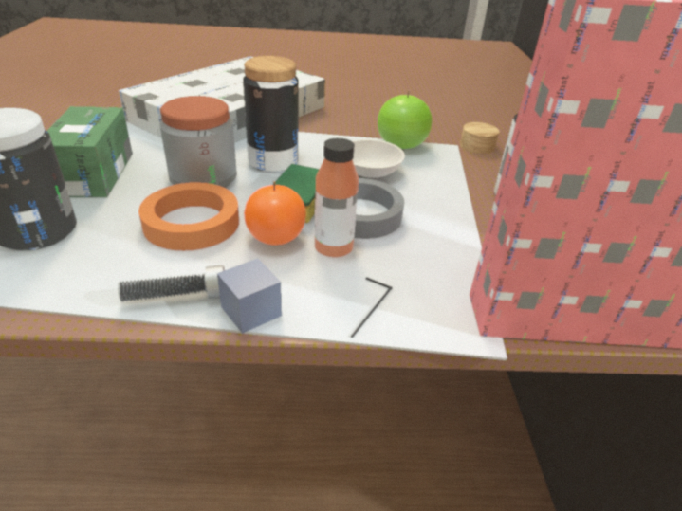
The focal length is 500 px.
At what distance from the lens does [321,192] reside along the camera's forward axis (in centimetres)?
50.3

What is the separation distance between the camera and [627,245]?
0.392 meters

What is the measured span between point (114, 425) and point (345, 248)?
0.904m

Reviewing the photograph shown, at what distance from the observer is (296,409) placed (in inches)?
47.89

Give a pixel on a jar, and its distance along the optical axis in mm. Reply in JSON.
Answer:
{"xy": [198, 140], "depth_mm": 590}

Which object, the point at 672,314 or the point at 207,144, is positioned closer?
the point at 672,314

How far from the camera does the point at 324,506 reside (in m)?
1.028

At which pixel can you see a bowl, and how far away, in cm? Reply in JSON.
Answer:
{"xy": [376, 157], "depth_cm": 72.9}

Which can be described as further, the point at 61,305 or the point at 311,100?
the point at 311,100

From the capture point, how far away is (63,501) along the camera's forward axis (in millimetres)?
1010

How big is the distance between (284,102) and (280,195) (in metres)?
0.170

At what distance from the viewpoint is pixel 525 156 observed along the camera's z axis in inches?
14.55

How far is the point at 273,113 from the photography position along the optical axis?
63.5 centimetres

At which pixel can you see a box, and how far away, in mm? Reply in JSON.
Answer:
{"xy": [91, 149], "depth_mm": 577}

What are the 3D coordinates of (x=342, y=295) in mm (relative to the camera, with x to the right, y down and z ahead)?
(2, 39, 493)

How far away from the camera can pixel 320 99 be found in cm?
88.3

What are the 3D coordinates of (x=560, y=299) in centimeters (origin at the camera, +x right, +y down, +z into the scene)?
(18.7, 3.7, 42.7)

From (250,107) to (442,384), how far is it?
925mm

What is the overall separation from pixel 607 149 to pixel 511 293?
137 millimetres

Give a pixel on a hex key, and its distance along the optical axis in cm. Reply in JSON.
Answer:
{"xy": [375, 307], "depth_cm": 47.7}
